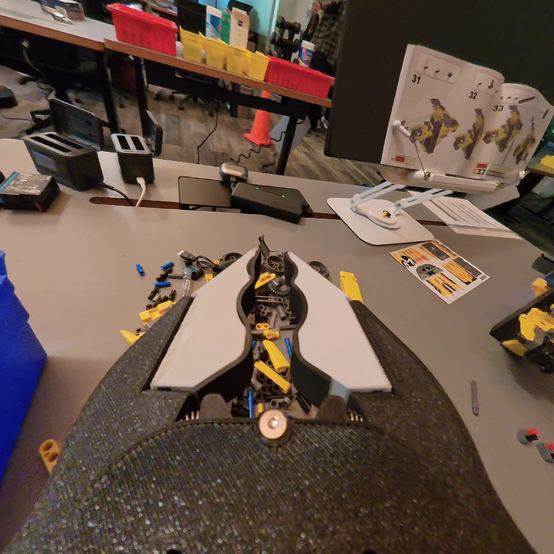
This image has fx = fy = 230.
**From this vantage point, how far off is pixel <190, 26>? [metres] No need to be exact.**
2.60 metres.

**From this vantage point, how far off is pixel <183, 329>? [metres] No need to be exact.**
0.08 metres.

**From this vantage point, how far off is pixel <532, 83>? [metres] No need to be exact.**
0.36 metres.

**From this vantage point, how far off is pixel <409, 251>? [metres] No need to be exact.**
0.47 metres.

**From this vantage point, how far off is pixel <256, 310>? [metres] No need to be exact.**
0.25 metres.

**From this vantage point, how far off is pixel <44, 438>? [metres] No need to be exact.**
0.16 metres.

